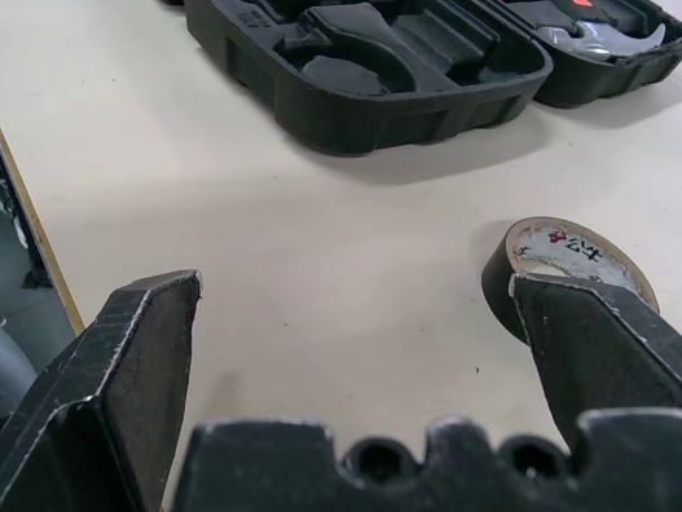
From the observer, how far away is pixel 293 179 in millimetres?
175

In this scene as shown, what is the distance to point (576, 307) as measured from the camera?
80 mm

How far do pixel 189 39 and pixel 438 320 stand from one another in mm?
168

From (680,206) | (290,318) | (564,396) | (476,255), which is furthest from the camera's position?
(680,206)

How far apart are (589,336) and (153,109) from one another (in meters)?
0.16

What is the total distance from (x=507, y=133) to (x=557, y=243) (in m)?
0.08

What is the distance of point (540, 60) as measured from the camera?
242 millimetres

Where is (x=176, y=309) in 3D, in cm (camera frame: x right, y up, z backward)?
(-2.8, -0.9, -8.7)

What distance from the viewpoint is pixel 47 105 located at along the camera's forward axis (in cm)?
17.2

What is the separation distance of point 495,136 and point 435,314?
0.384 ft

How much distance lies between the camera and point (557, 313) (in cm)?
8.6

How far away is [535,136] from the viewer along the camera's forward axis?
24.1cm

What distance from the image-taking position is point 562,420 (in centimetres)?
8.7

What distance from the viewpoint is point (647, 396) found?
0.213 ft

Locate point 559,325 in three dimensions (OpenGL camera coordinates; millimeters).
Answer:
(36, -12, -86)

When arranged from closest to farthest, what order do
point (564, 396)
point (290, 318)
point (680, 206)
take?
1. point (564, 396)
2. point (290, 318)
3. point (680, 206)

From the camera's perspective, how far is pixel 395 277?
0.15 metres

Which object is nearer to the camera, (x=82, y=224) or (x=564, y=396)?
(x=564, y=396)

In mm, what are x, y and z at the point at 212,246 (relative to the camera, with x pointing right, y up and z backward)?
(-37, 3, -145)

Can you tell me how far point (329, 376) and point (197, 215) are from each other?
0.06 metres

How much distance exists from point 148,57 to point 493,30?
0.545 feet

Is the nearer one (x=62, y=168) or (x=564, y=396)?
(x=564, y=396)

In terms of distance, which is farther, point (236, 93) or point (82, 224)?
point (236, 93)
